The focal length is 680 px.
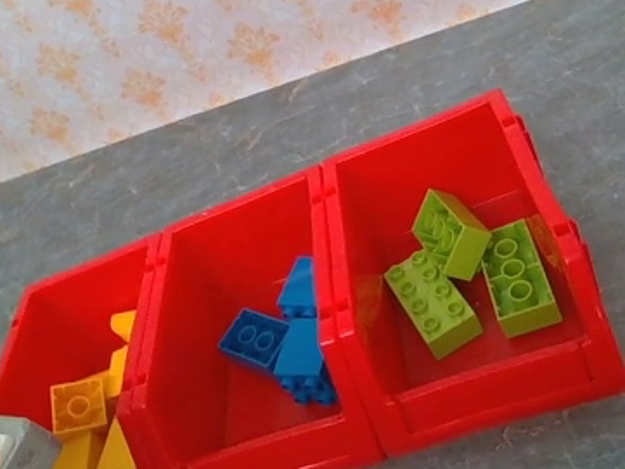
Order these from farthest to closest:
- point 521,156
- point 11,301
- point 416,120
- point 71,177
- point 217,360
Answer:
1. point 71,177
2. point 11,301
3. point 416,120
4. point 217,360
5. point 521,156

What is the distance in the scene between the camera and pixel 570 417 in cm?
33.5

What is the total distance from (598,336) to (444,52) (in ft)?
1.17

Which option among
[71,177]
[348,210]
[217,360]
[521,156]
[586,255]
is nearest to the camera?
[586,255]

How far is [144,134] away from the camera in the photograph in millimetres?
758

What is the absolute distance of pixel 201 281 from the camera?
1.531 feet

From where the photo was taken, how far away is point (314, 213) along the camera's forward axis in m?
0.40

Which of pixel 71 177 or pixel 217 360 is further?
pixel 71 177

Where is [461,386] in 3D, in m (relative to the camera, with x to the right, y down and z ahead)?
(0.070, 0.071, 0.319)

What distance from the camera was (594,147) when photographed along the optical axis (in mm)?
437

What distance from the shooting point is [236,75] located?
0.72 meters

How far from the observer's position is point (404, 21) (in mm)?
639

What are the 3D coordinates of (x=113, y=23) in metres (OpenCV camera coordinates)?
(-0.204, -0.218, 0.691)

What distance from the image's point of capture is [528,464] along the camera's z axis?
33.0 centimetres

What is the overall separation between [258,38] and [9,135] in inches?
14.00

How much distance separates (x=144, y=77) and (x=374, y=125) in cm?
30.0

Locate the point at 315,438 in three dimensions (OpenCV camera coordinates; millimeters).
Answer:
(2, 102, 345)

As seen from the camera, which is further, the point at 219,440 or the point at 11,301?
the point at 11,301

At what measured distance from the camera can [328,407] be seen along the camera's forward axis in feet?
1.31

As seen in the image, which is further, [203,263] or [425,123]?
[203,263]

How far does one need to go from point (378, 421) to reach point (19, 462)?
16.7 cm

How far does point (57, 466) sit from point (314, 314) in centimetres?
18.5

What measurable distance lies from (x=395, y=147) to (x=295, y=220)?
8.4cm
